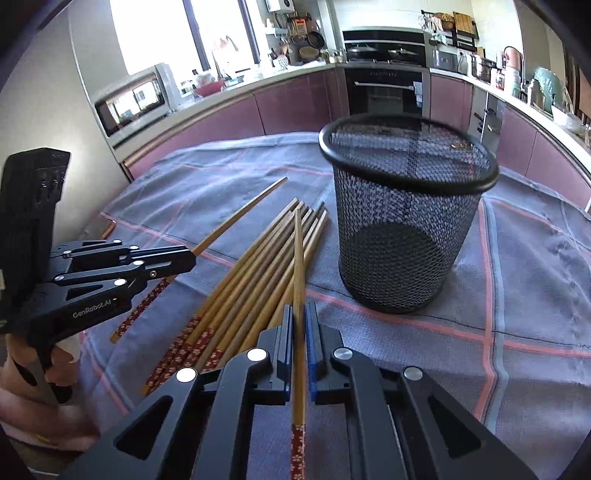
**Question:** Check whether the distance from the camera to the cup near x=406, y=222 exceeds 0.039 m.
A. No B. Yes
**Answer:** B

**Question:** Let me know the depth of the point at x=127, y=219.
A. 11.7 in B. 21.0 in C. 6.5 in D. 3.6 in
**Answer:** A

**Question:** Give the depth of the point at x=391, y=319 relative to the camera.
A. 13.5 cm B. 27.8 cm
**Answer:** A

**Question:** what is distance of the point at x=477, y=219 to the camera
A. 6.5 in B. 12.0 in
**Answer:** A

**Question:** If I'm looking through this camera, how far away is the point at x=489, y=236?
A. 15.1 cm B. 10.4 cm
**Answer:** A

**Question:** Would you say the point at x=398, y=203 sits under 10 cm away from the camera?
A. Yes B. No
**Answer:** A

